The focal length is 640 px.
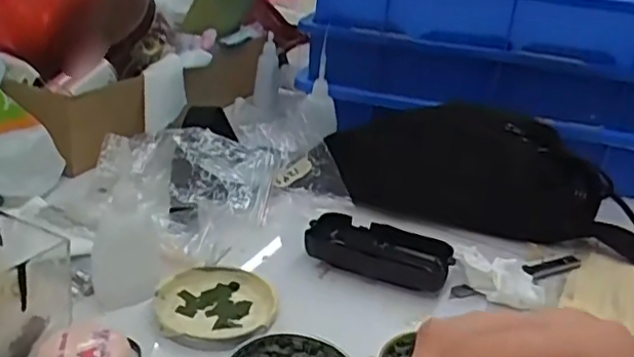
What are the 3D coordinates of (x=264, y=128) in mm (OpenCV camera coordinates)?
(-54, -51, 648)

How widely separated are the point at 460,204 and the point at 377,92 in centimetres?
20.5

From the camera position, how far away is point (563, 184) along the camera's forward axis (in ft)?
1.843

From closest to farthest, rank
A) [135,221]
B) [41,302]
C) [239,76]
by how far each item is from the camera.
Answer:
1. [41,302]
2. [135,221]
3. [239,76]

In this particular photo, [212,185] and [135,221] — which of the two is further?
[212,185]

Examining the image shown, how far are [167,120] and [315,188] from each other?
17.8 centimetres

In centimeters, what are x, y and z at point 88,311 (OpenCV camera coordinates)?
(-15.2, 8.8, 42.3)

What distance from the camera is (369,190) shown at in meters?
0.584

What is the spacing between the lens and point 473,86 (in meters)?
0.702

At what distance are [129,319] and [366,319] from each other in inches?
6.50

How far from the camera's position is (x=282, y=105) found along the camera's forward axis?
871mm

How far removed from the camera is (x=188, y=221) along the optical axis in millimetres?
531

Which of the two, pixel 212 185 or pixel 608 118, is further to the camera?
pixel 608 118

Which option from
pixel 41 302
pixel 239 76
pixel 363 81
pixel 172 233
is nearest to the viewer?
pixel 41 302

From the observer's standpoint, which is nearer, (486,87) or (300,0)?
(486,87)

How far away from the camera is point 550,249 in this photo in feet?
1.807

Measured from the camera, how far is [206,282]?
1.490 feet

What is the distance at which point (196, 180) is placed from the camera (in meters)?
0.556

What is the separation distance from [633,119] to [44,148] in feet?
1.811

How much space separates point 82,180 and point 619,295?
1.540 ft

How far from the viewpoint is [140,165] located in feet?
1.883

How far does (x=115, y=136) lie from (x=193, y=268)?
0.711 feet

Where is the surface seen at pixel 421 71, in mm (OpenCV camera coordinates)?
(115, -118, 701)
